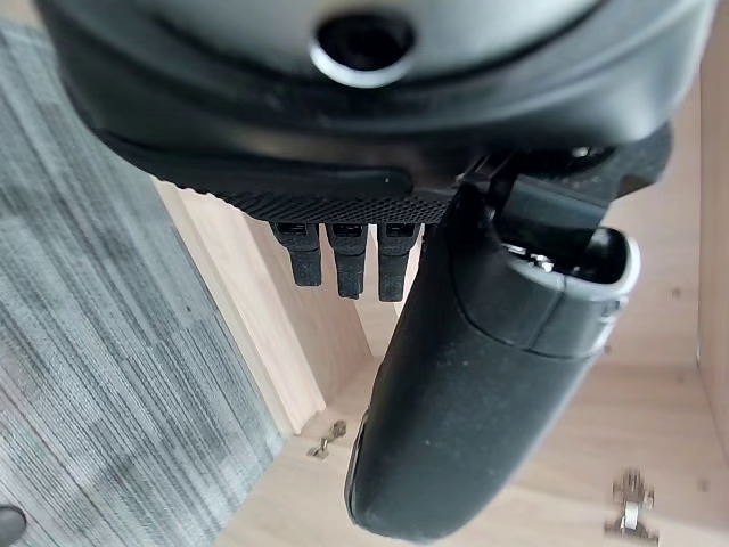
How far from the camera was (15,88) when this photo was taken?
49.1 cm

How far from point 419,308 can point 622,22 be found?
45 mm

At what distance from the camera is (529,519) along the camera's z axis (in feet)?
1.51

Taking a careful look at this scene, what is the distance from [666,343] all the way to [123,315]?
3.064 ft

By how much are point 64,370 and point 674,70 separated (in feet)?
2.37

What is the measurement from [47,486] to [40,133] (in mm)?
522

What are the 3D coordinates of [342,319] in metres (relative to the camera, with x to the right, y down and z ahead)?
(-0.096, 0.081, 0.877)

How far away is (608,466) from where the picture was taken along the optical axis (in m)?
0.48

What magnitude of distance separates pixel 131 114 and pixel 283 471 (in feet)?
2.54

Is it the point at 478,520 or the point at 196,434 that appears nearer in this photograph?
the point at 478,520

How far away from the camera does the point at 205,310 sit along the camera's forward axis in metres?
0.70

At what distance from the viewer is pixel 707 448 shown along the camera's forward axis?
1.484 feet

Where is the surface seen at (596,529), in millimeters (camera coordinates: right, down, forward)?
(267, 297, 423)

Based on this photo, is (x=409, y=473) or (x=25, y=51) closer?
(x=409, y=473)

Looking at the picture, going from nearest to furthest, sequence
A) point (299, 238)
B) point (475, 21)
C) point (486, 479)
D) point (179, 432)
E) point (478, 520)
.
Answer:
point (475, 21) → point (486, 479) → point (299, 238) → point (478, 520) → point (179, 432)

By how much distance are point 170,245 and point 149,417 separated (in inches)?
12.28

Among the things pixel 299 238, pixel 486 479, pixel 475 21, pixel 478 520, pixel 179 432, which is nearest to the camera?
pixel 475 21

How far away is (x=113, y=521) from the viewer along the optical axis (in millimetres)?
555

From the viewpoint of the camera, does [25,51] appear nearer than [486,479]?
No

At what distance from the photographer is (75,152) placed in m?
0.55

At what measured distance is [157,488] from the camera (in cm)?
61.1

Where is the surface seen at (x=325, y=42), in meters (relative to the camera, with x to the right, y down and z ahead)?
(-0.006, -0.028, 0.040)

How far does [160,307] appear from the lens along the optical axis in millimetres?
637
